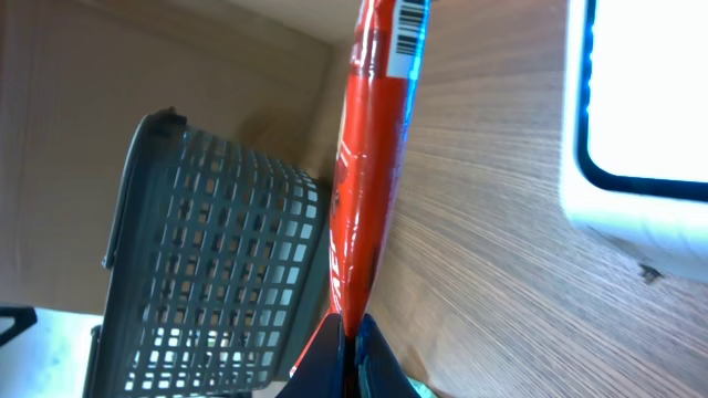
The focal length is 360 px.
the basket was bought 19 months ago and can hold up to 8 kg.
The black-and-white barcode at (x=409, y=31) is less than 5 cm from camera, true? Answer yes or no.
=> No
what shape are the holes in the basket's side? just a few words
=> small rounded rectangles
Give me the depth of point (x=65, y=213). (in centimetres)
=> ~78.7 cm
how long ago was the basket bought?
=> the basket was bought 19 months ago.
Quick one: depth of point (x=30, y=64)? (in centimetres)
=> ~69.1 cm
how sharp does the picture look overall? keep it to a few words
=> a bit soft and blurry
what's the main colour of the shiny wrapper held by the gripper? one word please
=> red
